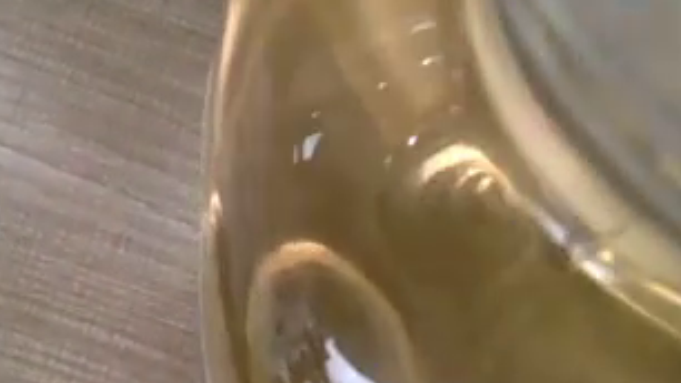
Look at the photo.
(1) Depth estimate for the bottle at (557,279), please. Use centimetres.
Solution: 19.6
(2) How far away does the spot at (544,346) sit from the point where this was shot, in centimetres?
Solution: 19.0
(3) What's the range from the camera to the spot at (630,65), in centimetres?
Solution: 22.4
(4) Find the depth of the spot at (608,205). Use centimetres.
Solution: 20.7
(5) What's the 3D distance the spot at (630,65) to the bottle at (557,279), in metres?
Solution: 0.070
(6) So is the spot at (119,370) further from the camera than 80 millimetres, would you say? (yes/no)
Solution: Yes.
